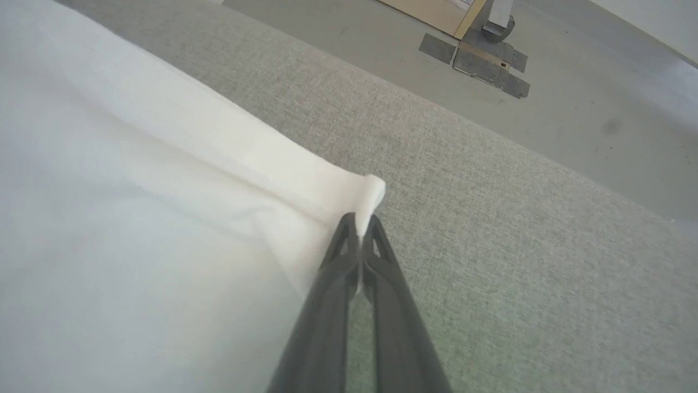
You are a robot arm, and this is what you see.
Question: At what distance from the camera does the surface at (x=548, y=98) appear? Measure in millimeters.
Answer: about 523 millimeters

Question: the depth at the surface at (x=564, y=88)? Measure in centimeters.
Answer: about 53.4 centimeters

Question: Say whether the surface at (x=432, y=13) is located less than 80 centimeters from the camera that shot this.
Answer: yep

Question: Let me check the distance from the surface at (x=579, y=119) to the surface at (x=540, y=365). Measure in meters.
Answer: about 0.609 meters

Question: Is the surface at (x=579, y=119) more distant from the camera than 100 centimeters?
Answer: nope

